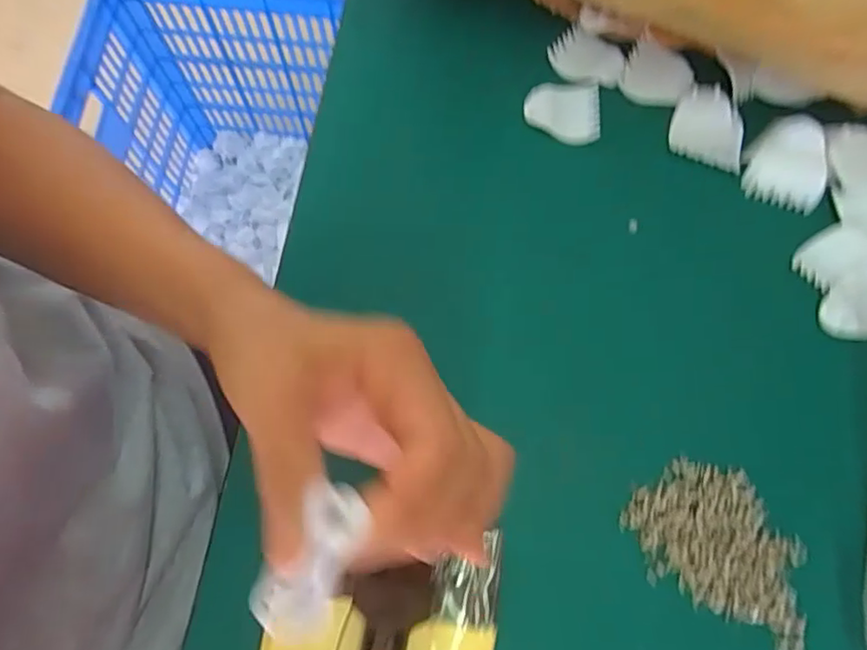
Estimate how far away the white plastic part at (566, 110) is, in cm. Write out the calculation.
Edge pixels: (522, 113), (600, 113)
True size: about 5.0 cm
Apparent size = 600 - 522 = 78 px
Focal length: about 590 px
Distance from the camera = focal length * true size / apparent size = 590 * 5.0 / 78 = 37.8 cm
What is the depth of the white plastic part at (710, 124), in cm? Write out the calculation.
Edge pixels: (705, 84), (705, 164)
True size: about 5.1 cm
Apparent size = 164 - 84 = 80 px
Distance from the camera = focal length * true size / apparent size = 590 * 5.1 / 80 = 37.6 cm
